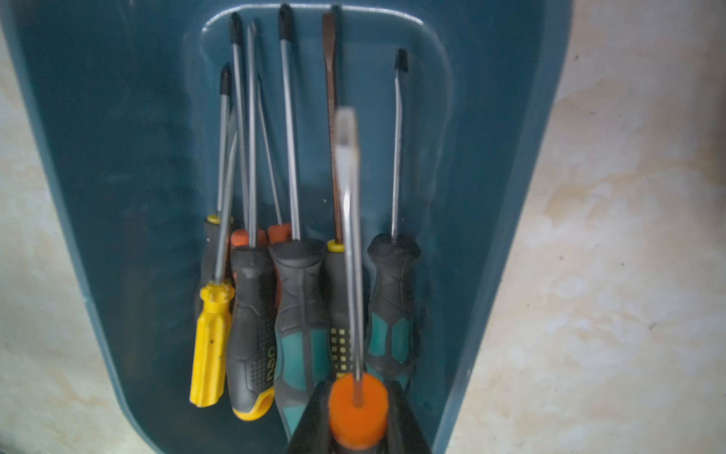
please estimate depth for the teal-blue storage box at (x=118, y=158)
Answer in mm. -> Estimated at 102 mm.
Give me the range from the camera to the surface at (x=244, y=246). Answer in mm. -> Estimated at 135 mm.
Tell me the distance from the camera to the surface at (x=407, y=76). Answer in mm. -> The surface at (x=407, y=76) sits about 114 mm away.
Please tell me the depth of the orange-and-black-handled screwdriver at (x=358, y=409) as seen from the camera. Answer in mm. -> It's roughly 71 mm from the lens.
So how far away from us is the surface at (x=237, y=247) in this picture (mm)? -> I'd estimate 135 mm.
Find the depth of the surface at (x=654, y=340). Answer in mm. -> Close to 140 mm.
Camera-to-surface at (x=359, y=395) range (mm)? -> Close to 74 mm.
